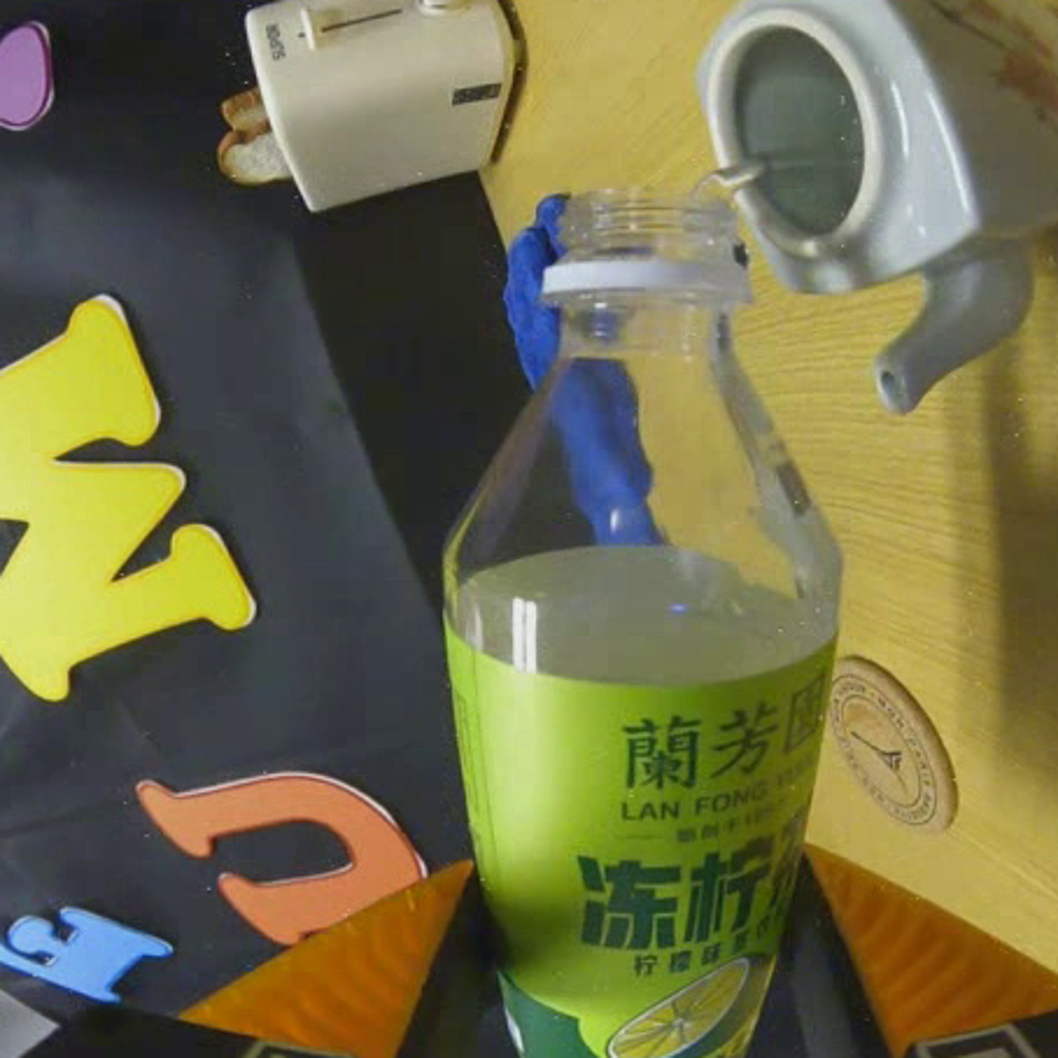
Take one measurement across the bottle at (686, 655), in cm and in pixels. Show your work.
Actual size ≈ 5.2 cm
Opposite edges: (449, 645), (828, 662)
Size in pixels = √((828 − 449)² + (662 − 645)²) = 379 px
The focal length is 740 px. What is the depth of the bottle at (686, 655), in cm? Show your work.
Distance = focal length × actual size / size in pixels = 740 × 5.2 / 379 = 10.2 cm
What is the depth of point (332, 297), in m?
0.537
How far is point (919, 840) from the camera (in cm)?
31.9
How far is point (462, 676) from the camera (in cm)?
10.4
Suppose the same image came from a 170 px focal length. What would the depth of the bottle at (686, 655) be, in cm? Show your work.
Distance = focal length × actual size / size in pixels = 170 × 5.2 / 379 = 2.3 cm
